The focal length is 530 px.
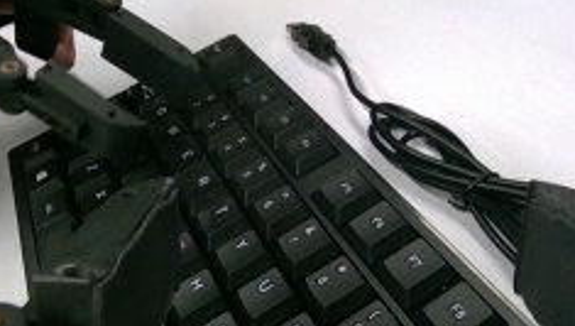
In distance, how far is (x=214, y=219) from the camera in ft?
0.616

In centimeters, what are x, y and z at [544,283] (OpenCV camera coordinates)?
(4.3, 2.0, 8.7)

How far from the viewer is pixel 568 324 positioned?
81 millimetres

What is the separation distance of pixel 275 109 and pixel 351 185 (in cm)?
5.9

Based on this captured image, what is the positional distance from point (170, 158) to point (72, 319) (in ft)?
0.529

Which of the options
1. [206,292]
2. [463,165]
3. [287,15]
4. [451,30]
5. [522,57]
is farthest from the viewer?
[287,15]

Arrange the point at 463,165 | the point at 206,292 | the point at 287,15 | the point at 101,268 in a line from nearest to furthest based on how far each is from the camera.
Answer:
the point at 101,268
the point at 206,292
the point at 463,165
the point at 287,15

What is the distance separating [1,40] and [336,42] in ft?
0.495

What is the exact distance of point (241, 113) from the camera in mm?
232

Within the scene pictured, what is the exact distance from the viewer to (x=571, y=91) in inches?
8.70

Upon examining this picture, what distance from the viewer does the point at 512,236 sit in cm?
17.0

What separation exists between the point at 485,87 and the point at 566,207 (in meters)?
0.165

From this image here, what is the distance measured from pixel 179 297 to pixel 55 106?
80mm

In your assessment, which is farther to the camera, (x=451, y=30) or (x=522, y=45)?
(x=451, y=30)

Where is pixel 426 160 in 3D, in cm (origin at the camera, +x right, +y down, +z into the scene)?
(5.2, -0.1, 19.5)

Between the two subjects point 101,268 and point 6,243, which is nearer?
point 101,268

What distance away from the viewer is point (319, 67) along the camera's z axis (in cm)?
27.7

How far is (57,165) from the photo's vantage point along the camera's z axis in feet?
0.779

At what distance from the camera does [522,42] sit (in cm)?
25.3

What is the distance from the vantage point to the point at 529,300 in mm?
91

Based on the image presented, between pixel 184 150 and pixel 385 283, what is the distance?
10.4cm

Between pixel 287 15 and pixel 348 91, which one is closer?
pixel 348 91

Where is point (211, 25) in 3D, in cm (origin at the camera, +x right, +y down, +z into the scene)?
(-4.7, -8.6, 33.7)
